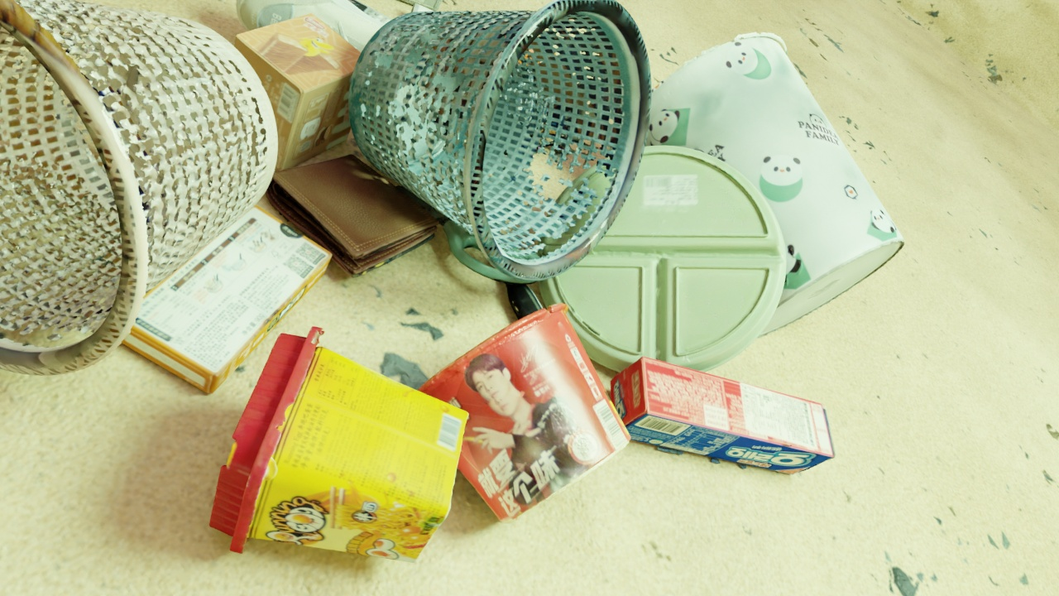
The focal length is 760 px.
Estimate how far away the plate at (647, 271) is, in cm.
70.0
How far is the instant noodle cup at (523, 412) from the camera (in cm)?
53.9
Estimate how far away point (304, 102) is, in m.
0.637
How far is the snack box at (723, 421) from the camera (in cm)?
67.7
